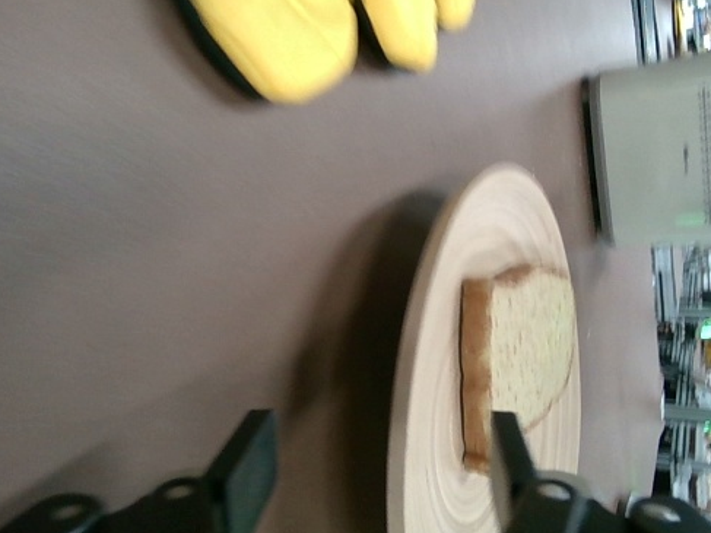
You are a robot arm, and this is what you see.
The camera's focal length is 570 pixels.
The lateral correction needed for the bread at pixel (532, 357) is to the right.
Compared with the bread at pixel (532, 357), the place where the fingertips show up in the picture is lower.
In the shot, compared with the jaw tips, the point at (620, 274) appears higher.
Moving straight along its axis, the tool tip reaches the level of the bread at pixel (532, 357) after 209 mm.
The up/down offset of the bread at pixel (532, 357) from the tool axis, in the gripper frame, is 30 mm down.
